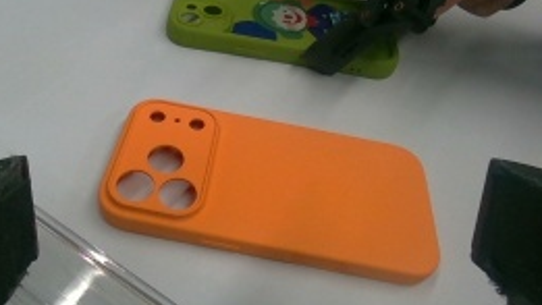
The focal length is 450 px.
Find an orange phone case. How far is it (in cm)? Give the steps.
Location: (266, 189)
Opposite edges: (112, 158), (432, 220)
Apparent span = √((432 − 112)² + (220 − 158)²) = 326 px
Physical span ≈ 15.2 cm
Distance from the camera = focal length × physical span / apparent span = 450 × 15.2 / 326 = 21.0 cm
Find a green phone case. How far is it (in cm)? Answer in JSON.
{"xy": [241, 17], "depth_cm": 30.1}
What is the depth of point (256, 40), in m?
0.286
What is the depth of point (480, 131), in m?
0.271
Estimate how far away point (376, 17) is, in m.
0.247
